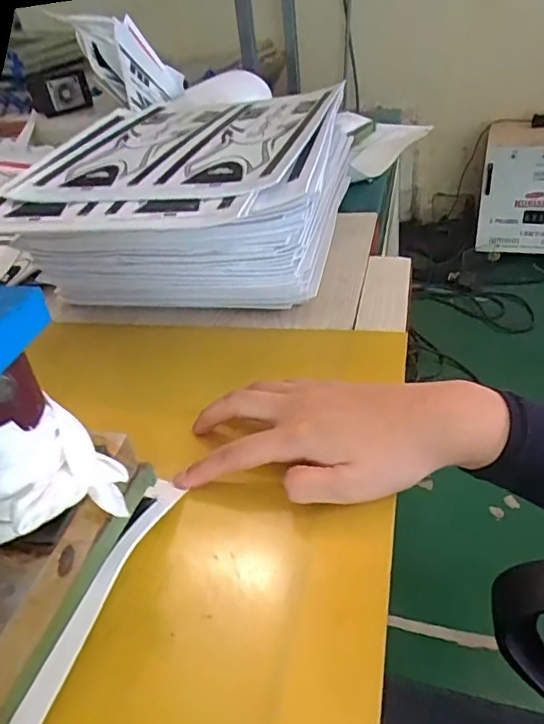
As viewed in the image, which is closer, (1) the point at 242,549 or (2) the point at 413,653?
(1) the point at 242,549

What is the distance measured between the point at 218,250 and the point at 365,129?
0.664 m

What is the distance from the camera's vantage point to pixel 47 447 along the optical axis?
0.242 metres

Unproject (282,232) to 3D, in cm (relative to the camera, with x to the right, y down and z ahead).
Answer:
(0.8, -9.8, 42.4)

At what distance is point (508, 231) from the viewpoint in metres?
2.033

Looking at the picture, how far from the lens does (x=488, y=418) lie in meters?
0.311

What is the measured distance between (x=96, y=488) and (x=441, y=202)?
7.478 ft

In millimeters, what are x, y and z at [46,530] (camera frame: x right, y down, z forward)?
(-98, 74, 244)

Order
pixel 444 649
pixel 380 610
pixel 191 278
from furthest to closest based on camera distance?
pixel 444 649 → pixel 191 278 → pixel 380 610

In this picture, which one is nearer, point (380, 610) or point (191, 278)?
point (380, 610)

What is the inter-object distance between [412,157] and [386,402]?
2.234m

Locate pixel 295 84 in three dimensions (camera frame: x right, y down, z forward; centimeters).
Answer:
(8.7, -102.4, 206.6)

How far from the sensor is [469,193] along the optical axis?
7.238 ft

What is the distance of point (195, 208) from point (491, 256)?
1.891 m

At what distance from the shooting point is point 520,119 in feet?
6.862

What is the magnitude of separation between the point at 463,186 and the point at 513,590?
2058 millimetres

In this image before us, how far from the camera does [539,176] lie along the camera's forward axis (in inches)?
76.72

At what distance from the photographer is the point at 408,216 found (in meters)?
2.310

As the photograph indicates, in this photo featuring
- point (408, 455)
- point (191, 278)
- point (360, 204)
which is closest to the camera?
point (408, 455)

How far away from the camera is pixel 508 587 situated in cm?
47.7

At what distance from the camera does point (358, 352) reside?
18.28 inches

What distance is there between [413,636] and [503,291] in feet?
4.232

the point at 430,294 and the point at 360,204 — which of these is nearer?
the point at 360,204
